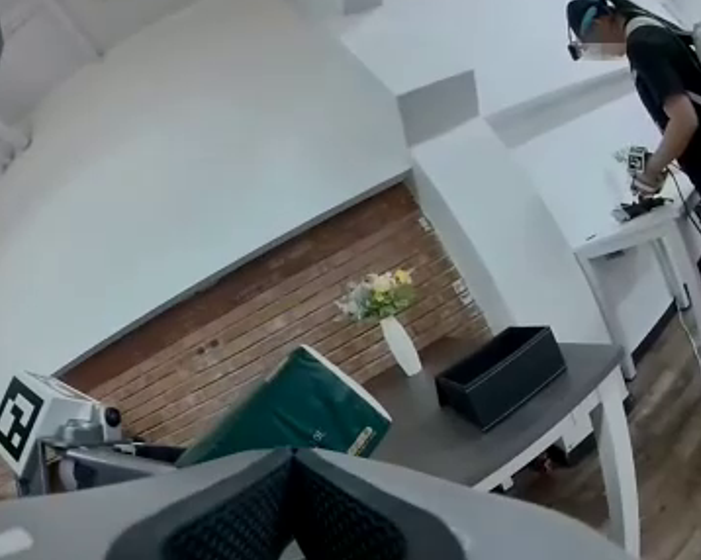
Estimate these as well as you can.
Measured point to point, the surface at (x=412, y=126) and the surface at (x=431, y=331) are 81.0 centimetres apart.
The surface at (x=247, y=290) has a depth from the camera of 115.9 centimetres.
From the viewpoint of this photo, the surface at (x=465, y=185) is 113.5 centimetres away.
The camera's distance to the surface at (x=159, y=163) comes out to 107.3 centimetres.
The camera sees the surface at (x=431, y=47) at a depth of 107.4 centimetres.
The distance from the camera to the surface at (x=153, y=355) is 106.1 centimetres.
The depth of the surface at (x=412, y=126) is 109.3 centimetres.
The surface at (x=431, y=331) sits 121.4 centimetres from the camera.
